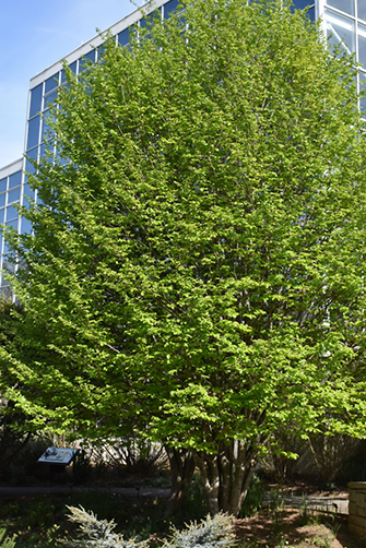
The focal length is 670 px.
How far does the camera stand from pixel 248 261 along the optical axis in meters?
10.7

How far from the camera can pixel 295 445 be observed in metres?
17.5

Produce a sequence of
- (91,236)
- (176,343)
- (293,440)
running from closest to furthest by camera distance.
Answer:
(176,343), (91,236), (293,440)

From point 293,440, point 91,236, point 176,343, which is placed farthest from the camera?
point 293,440

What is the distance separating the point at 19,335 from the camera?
12228 millimetres

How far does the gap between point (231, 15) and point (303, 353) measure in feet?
21.0

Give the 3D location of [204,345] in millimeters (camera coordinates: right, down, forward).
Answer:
(312, 1001, 9544)

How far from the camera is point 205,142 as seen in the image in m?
10.7

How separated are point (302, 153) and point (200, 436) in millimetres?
4773

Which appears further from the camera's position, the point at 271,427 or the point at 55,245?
the point at 55,245

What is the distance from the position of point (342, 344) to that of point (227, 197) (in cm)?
291

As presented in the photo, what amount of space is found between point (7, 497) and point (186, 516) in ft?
17.7

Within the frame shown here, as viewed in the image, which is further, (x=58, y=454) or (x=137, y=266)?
(x=58, y=454)

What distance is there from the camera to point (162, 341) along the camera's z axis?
997 centimetres

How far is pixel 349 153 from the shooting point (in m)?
11.1

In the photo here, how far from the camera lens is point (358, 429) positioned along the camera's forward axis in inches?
414

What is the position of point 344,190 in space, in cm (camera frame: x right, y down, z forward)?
(265, -137, 1080)

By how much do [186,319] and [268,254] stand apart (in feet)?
5.57

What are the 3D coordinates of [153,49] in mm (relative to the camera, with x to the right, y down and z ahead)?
(-558, -4216, 12308)

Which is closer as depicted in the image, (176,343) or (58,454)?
(176,343)

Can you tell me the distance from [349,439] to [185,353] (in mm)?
9227

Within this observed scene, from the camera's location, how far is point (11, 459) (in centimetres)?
1591

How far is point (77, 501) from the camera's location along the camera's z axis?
14.2 metres
